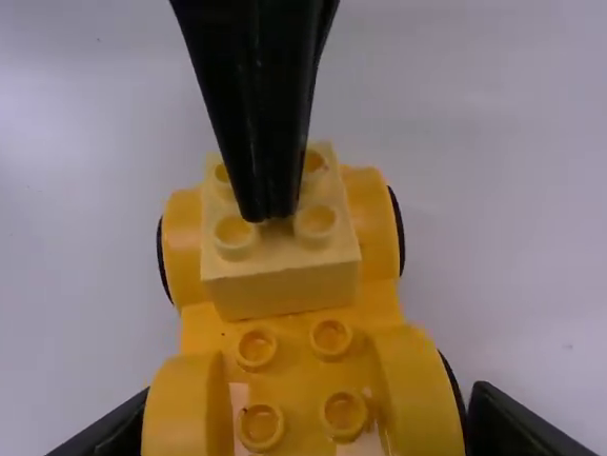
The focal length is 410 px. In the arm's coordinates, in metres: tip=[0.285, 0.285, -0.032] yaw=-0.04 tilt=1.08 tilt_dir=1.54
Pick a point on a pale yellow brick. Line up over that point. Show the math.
Pale yellow brick: at (278, 279)
Going straight down, the gripper lands at: (319, 409)
Gap right in the image ≈ -0.008 m
Gap up in the image ≈ 0.019 m
Image right, in the arm's axes = (cos(yaw), sin(yaw)) = (cos(-0.04), sin(-0.04)) = (0.999, -0.040)
Image up, in the arm's axes = (-sin(yaw), cos(yaw)) = (0.040, 0.999)
Move = gap right × image right + gap up × image up = -0.008 × (0.999, -0.040) + 0.019 × (0.040, 0.999) = (-0.007, 0.019) m
Goal = tip + move = (0.285, 0.285) + (-0.007, 0.019) = (0.278, 0.304) m
Distance to move = √((-0.007)² + 0.019²) = 0.02025 m
Lined up to begin with (within 0.02 m)? 0.02025 ≥ 0.02, so no
